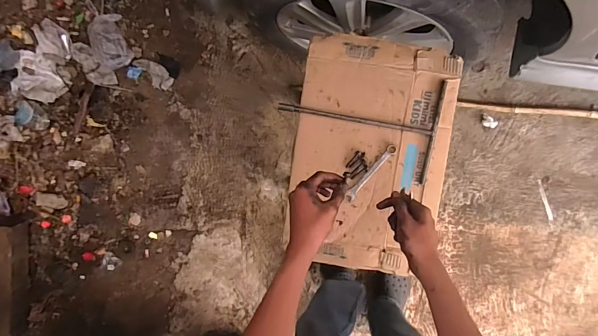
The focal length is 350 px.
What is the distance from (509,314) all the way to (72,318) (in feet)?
4.80

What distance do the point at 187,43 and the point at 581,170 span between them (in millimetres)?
1276

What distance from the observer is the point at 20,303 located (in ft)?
3.79

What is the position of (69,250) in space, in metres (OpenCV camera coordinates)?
(-0.760, 0.274, 1.157)

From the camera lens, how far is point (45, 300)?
1.18 m

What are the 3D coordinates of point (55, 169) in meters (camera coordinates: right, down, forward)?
(-0.775, 0.005, 1.110)

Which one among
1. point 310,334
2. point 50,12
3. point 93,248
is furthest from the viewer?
point 93,248

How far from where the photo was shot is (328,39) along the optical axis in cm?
65.0

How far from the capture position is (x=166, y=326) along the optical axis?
1199 millimetres

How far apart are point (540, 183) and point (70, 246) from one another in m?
1.52

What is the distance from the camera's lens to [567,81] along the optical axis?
74.4 centimetres

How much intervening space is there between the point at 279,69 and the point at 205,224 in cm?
56.4

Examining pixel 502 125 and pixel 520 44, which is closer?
pixel 520 44

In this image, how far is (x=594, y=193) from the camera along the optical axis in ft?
3.52

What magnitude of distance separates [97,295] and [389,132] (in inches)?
44.29

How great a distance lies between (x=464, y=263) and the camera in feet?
3.70

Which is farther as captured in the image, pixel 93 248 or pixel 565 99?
pixel 93 248

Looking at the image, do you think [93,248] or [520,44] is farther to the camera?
[93,248]

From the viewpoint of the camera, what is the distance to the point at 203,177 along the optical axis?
1.15 m

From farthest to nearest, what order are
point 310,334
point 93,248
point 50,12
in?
point 93,248 > point 50,12 > point 310,334

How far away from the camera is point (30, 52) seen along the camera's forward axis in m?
1.04

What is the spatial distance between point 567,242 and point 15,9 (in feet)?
5.93

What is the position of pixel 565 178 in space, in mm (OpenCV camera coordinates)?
(819, 34, 1074)
